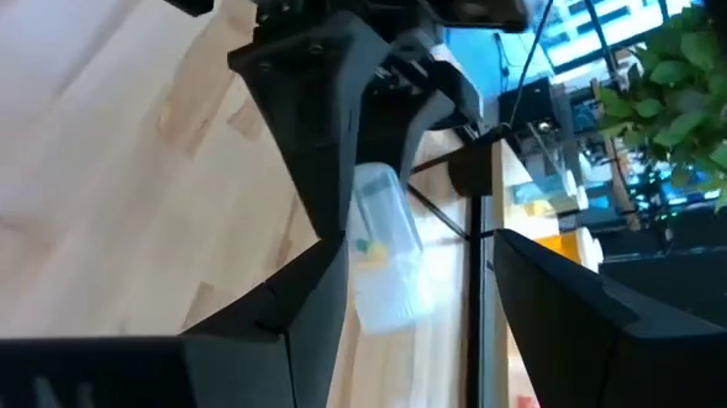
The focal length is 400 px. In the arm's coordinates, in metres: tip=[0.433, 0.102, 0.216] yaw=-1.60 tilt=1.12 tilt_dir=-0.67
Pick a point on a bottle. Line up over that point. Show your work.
Bottle: pixel (379, 247)
Spot straight below the gripper: (115, 318)
Error right in the image ≈ 0.020 m
Error up in the image ≈ 0.014 m
Image right, in the arm's axes = (cos(yaw), sin(yaw)) = (cos(-1.60), sin(-1.60)) = (-0.029, -1.000)
Image up, in the arm's axes = (-sin(yaw), cos(yaw)) = (1.000, -0.029)
Move = error right × image right + error up × image up = 0.020 × (-0.029, -1.000) + 0.014 × (1.000, -0.029) = (0.013, -0.020) m
New position = tip + move = (0.433, 0.102) + (0.013, -0.020) = (0.446, 0.082) m
Distance to move = √(0.013² + (-0.020)²) = 0.024 m
Already lined up (within 0.02 m)? 0.024 ≥ 0.02, so no
